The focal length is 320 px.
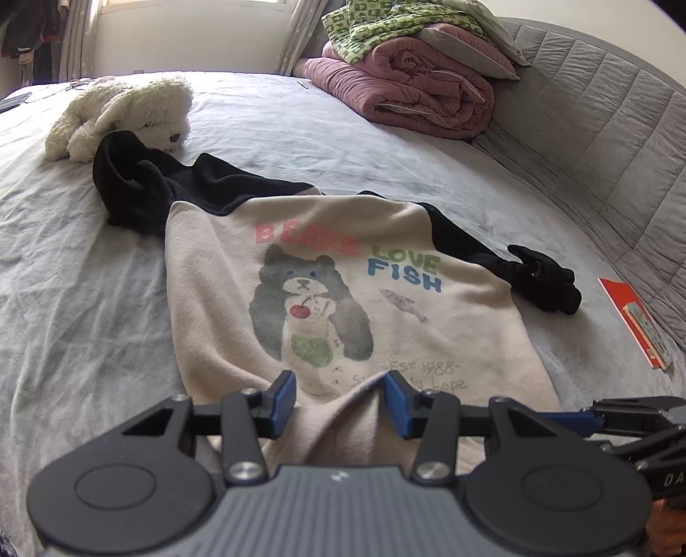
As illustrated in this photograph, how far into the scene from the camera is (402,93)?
2.585ft

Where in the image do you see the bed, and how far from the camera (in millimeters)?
[76,299], 188 millimeters

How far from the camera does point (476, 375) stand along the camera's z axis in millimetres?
244

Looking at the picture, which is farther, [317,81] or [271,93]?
[317,81]

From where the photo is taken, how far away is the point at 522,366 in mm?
259

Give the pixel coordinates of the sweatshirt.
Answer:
(344,299)

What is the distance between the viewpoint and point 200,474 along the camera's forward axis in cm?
5.5

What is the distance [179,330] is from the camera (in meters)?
0.179

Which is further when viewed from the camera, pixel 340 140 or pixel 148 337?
pixel 340 140

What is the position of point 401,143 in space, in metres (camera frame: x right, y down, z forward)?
(0.154, -0.388, 0.707)

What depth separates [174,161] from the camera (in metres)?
0.343

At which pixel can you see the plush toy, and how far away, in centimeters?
(123, 113), 31.5 centimeters

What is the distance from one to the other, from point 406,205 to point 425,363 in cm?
20.2

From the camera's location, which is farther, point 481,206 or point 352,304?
point 481,206

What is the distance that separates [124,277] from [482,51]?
43.86 inches

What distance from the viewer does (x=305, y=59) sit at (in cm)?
170.0

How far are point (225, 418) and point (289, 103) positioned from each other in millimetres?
897

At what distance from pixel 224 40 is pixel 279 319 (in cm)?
237.6

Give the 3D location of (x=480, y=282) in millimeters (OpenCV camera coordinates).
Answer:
(156, -21, 329)

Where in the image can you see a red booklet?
[619, 300]

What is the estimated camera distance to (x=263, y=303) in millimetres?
241
